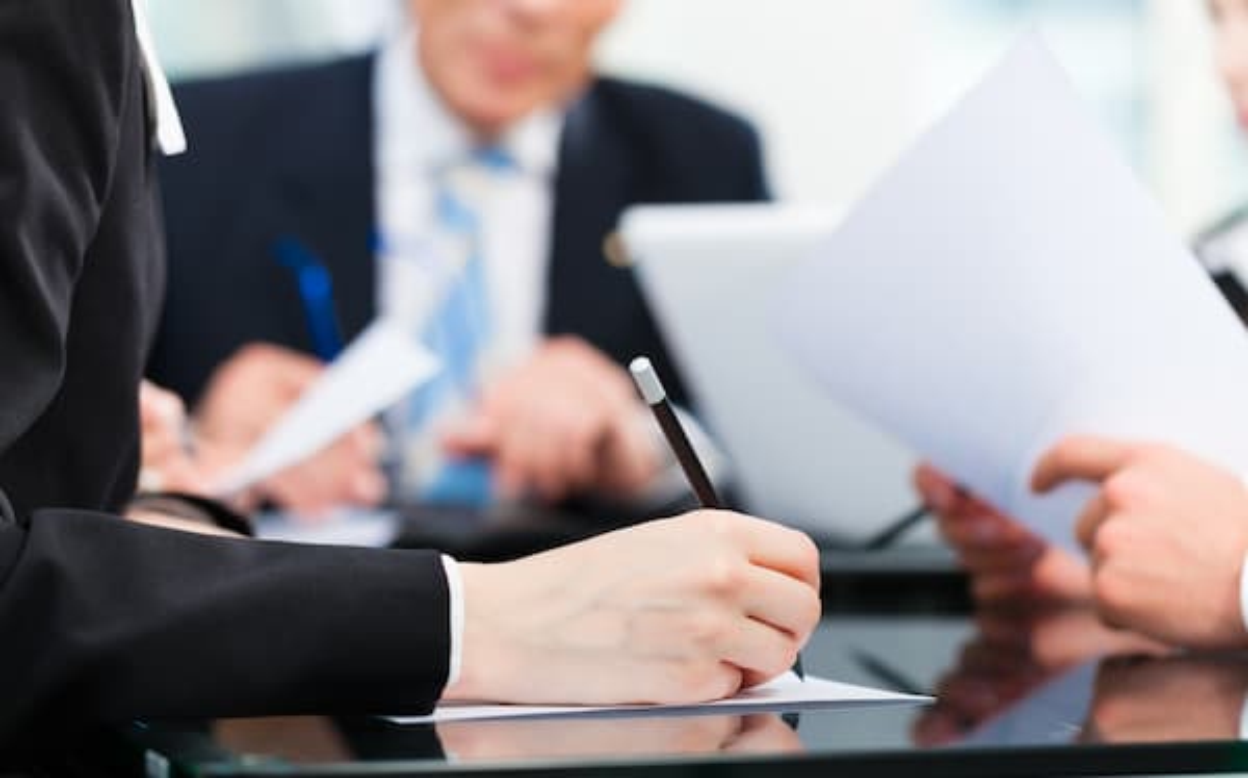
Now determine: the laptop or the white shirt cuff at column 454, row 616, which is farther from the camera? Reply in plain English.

It's the laptop.

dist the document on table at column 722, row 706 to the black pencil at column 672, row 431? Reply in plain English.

Just about 0.10 m.

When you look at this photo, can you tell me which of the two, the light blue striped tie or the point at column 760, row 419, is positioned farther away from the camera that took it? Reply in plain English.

Farther: the light blue striped tie

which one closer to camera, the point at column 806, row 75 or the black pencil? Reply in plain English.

The black pencil is in front.

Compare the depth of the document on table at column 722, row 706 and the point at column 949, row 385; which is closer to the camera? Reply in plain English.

The document on table at column 722, row 706, I think.

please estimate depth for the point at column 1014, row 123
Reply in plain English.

I'd say 1.26 m.

